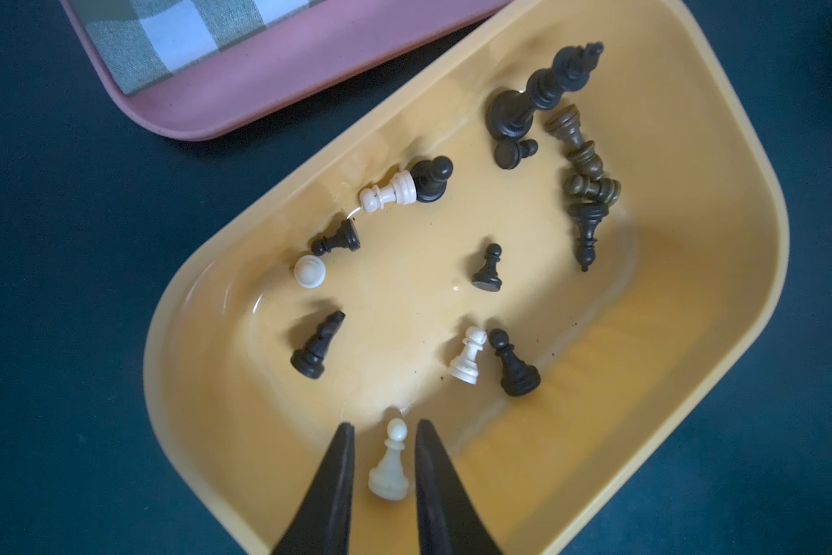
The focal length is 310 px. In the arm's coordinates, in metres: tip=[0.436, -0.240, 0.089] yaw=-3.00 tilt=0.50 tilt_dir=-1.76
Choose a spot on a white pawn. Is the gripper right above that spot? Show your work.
White pawn: pixel (389, 461)
Spot straight below the gripper: (361, 370)
Gap right in the picture ≈ 0.014 m
Gap up in the picture ≈ -0.042 m
Picture right, in the arm's axes = (cos(yaw), sin(yaw)) = (cos(-3.00), sin(-3.00)) = (-0.990, -0.141)
Picture up, in the arm's axes = (-sin(yaw), cos(yaw)) = (0.141, -0.990)
Move = gap right × picture right + gap up × picture up = 0.014 × (-0.990, -0.141) + (-0.042) × (0.141, -0.990) = (-0.020, 0.040) m
New position = tip + move = (0.436, -0.240) + (-0.020, 0.040) = (0.416, -0.200) m
Distance to move = √((-0.020)² + 0.040²) = 0.045 m
Lined up (within 0.02 m)? 0.045 ≥ 0.02, so no
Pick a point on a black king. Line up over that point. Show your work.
Black king: pixel (541, 90)
Spot straight below the gripper: (361, 370)
Gap right in the picture ≈ 0.079 m
Gap up in the picture ≈ 0.126 m
Picture right, in the arm's axes = (cos(yaw), sin(yaw)) = (cos(-3.00), sin(-3.00)) = (-0.990, -0.141)
Picture up, in the arm's axes = (-sin(yaw), cos(yaw)) = (0.141, -0.990)
Move = gap right × picture right + gap up × picture up = 0.079 × (-0.990, -0.141) + 0.126 × (0.141, -0.990) = (-0.060, -0.136) m
New position = tip + move = (0.436, -0.240) + (-0.060, -0.136) = (0.376, -0.376) m
Distance to move = √((-0.060)² + (-0.136)²) = 0.149 m
Lined up before moving (within 0.02 m)? 0.149 ≥ 0.02, so no
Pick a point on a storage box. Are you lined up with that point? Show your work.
Storage box: pixel (665, 431)
Spot straight below the gripper: (361, 370)
Gap right in the picture ≈ 0.116 m
Gap up in the picture ≈ -0.010 m
Picture right, in the arm's axes = (cos(yaw), sin(yaw)) = (cos(-3.00), sin(-3.00)) = (-0.990, -0.141)
Picture up, in the arm's axes = (-sin(yaw), cos(yaw)) = (0.141, -0.990)
Move = gap right × picture right + gap up × picture up = 0.116 × (-0.990, -0.141) + (-0.010) × (0.141, -0.990) = (-0.116, -0.006) m
New position = tip + move = (0.436, -0.240) + (-0.116, -0.006) = (0.320, -0.246) m
Distance to move = √((-0.116)² + (-0.006)²) = 0.116 m
Lined up (within 0.02 m)? 0.116 ≥ 0.02, so no
